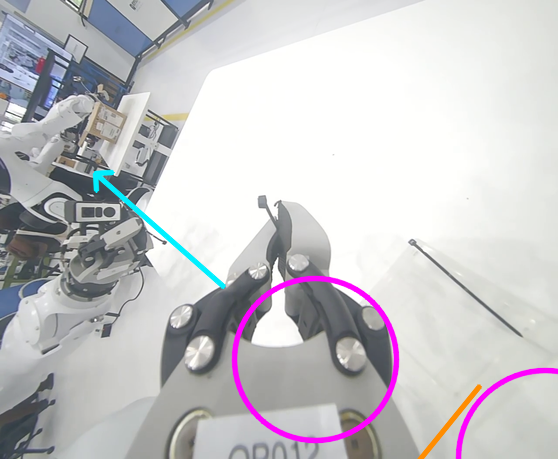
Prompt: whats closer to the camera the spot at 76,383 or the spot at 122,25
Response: spot at 76,383

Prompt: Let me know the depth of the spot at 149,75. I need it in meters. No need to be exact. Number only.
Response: 3.4

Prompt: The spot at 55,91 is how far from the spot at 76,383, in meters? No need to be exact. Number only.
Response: 4.4

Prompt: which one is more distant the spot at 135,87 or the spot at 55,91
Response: spot at 135,87

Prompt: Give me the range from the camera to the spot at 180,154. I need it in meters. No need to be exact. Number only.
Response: 0.6

